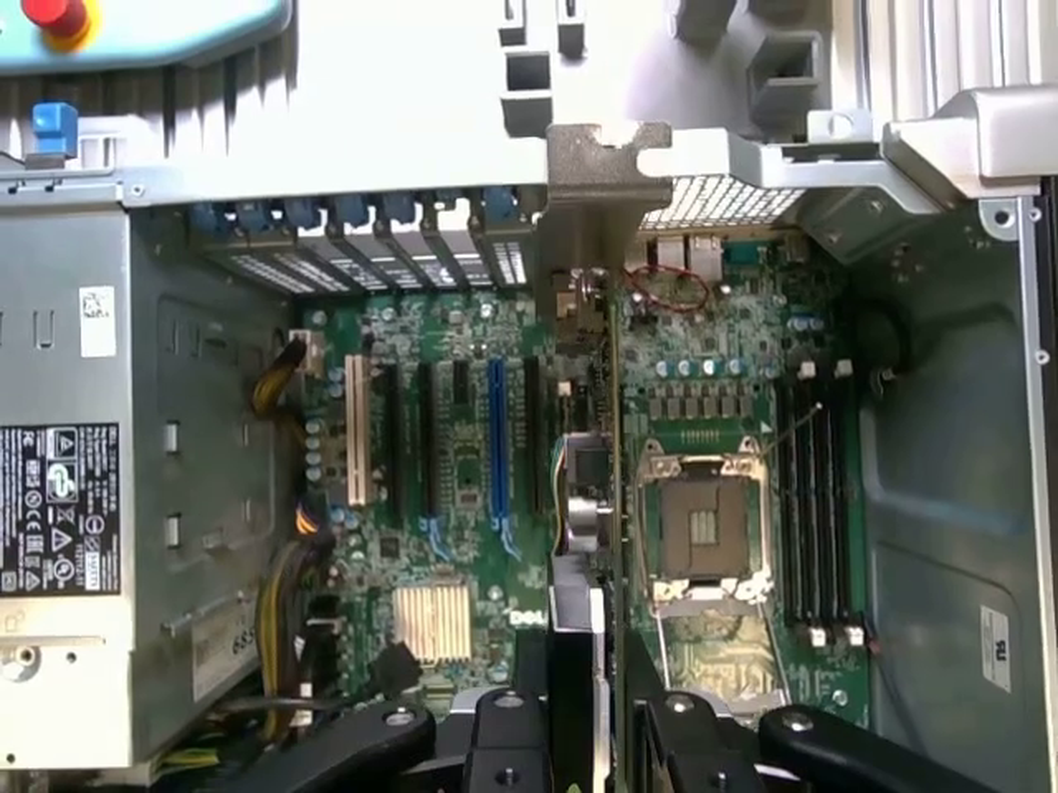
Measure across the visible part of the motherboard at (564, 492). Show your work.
Physical size ≈ 30.8 cm
Edges: (328, 504), (858, 478)
Size in pixels = √((858 − 328)² + (504 − 478)²) = 531 px
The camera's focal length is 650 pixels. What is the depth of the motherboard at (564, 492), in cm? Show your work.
Distance from the camera = focal length × physical size ÷ size in pixels = 650 × 30.8 ÷ 531 = 37.7 cm
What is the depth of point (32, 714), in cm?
24.0
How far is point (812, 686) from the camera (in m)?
0.370
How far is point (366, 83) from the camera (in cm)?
41.3
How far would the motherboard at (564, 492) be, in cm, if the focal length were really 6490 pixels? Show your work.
Distance from the camera = focal length × physical size ÷ size in pixels = 6490 × 30.8 ÷ 531 = 376.4 cm
